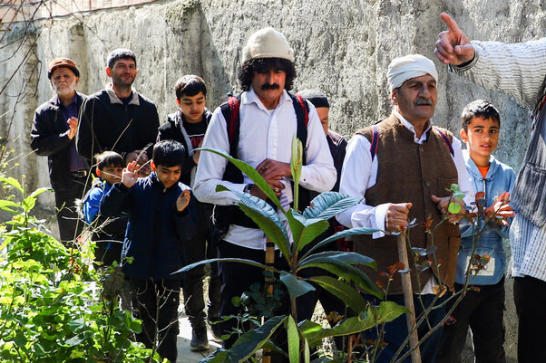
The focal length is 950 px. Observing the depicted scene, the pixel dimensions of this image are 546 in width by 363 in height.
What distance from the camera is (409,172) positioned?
3632 millimetres

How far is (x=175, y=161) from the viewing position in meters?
4.71

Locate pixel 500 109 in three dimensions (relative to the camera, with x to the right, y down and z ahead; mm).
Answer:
(1019, -322, 4227)

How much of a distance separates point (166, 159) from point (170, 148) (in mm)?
62

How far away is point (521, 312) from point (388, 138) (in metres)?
0.91

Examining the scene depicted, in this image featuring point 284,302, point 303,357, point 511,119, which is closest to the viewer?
point 303,357

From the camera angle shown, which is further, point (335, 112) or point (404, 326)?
point (335, 112)

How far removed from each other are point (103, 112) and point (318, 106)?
1670 millimetres

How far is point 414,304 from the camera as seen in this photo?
346 centimetres

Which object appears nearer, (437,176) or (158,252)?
(437,176)

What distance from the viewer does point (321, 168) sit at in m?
4.18

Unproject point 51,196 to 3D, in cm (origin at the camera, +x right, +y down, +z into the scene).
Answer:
(-201, 14, 881)

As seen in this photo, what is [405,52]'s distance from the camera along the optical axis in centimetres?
460

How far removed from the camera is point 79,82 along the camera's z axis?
8206 millimetres

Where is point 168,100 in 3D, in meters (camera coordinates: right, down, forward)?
(-0.75, -0.58, 6.95)

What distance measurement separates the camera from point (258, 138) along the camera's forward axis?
13.7 feet

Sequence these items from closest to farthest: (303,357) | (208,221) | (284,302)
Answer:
(303,357)
(284,302)
(208,221)

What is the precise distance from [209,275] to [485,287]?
229cm

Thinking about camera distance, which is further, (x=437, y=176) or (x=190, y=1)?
(x=190, y=1)

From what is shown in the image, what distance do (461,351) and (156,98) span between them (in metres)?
3.75

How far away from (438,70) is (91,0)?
4335 millimetres

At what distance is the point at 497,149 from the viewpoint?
430 centimetres

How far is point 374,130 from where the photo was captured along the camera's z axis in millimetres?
3717
